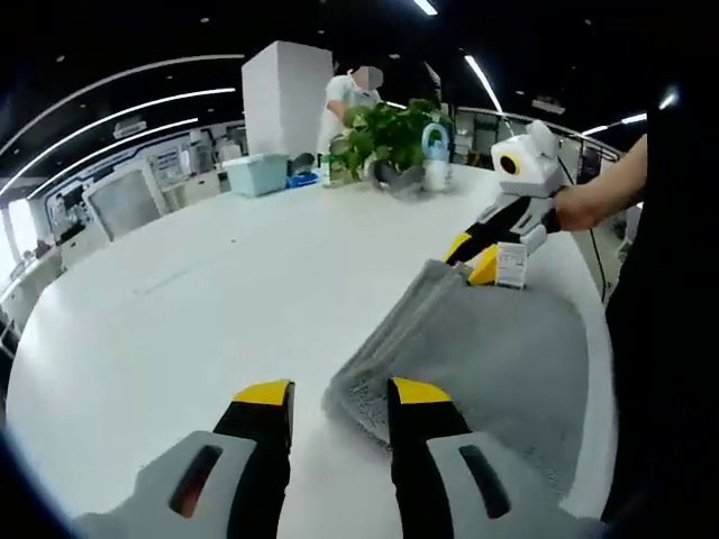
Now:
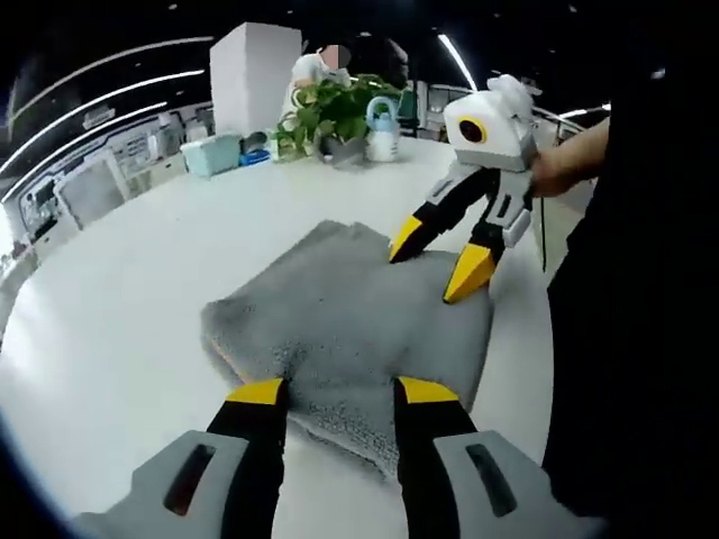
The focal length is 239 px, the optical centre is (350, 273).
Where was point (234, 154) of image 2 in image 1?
[281, 175]
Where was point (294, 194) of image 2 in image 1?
[364, 224]
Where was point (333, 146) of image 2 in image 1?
[386, 173]
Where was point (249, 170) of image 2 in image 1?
[298, 192]
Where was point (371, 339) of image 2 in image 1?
[515, 390]
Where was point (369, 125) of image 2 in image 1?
[424, 152]
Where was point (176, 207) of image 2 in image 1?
[226, 227]
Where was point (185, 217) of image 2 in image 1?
[241, 240]
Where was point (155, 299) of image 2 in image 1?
[225, 340]
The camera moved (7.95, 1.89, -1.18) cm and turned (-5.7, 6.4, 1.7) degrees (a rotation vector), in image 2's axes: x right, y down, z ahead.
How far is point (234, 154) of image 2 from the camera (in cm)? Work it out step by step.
In image 1: (281, 175)
Lens distortion: too large to triangulate
Depth by eye ≈ 68.2 cm
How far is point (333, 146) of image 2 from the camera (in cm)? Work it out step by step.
In image 1: (386, 173)
Lens distortion: too large to triangulate
Depth by eye ≈ 62.8 cm
